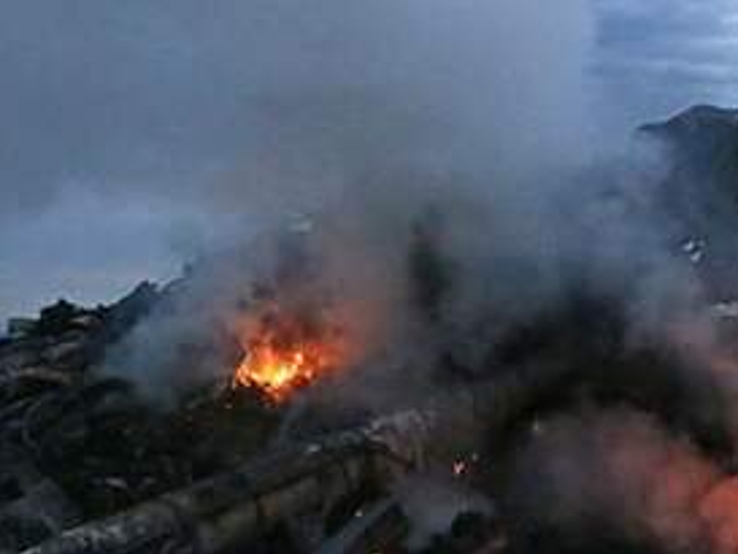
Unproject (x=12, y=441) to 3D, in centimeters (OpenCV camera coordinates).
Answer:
(-301, 140, 1064)

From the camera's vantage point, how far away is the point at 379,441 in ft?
30.5

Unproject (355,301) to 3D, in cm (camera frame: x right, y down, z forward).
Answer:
(-12, 23, 1131)

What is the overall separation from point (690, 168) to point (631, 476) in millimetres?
4019

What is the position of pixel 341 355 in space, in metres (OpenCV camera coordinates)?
(-0.23, 0.71, 11.01)

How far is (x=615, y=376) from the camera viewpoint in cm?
1072

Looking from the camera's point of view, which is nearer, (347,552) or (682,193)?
(347,552)

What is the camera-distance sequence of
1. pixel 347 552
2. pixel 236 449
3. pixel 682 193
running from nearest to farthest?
pixel 347 552 < pixel 236 449 < pixel 682 193

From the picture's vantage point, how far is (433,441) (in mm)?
9697

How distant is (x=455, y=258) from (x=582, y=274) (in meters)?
1.19

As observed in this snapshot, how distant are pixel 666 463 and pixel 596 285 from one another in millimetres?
1854

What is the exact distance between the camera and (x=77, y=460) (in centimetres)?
1006

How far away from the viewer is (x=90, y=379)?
10.9 m

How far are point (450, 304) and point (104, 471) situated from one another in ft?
11.1

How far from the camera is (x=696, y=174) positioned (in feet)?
41.1

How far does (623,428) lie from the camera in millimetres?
10369

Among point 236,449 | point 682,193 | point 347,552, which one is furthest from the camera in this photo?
point 682,193

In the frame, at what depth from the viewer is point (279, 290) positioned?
1126cm

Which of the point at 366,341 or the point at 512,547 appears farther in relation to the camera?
the point at 366,341

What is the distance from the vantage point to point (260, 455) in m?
9.23

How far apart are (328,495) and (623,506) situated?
2.43m

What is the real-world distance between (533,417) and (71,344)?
6244 mm

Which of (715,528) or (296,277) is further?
(296,277)
